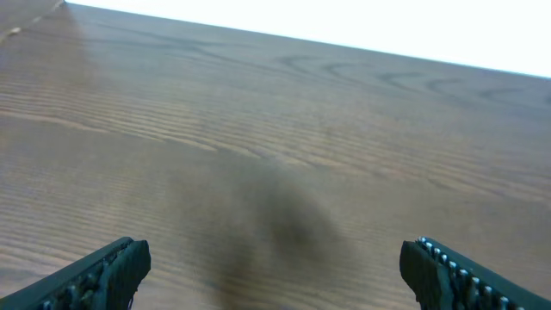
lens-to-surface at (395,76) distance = 55.8 cm
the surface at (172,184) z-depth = 35.7 cm
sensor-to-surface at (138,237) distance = 31.1 cm
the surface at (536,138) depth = 47.9 cm
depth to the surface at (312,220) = 34.3 cm
